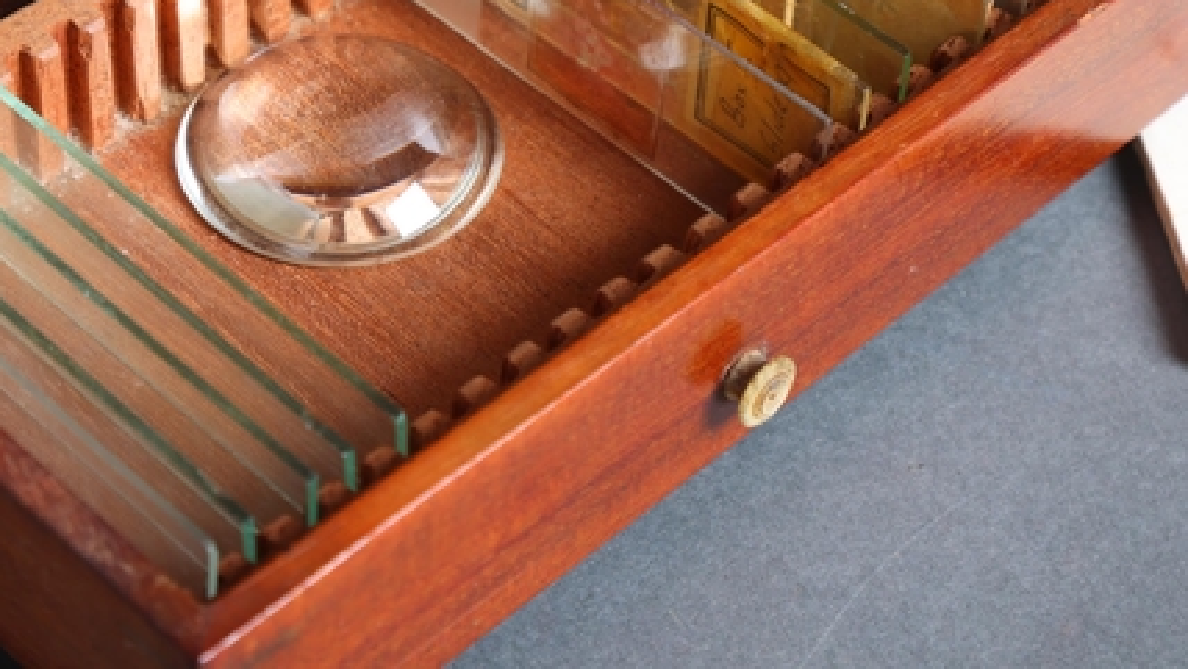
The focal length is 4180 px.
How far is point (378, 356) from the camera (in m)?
0.506
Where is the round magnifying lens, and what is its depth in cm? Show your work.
Location: (340, 151)
Edges: (176, 156), (501, 145)
Size in pixels = √((501 − 176)² + (156 − 145)²) = 325 px
Physical size ≈ 4.1 cm
Distance = focal length × physical size ÷ size in pixels = 4180 × 4.1 ÷ 325 = 52.7 cm
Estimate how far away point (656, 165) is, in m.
0.529
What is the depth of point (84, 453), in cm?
46.9
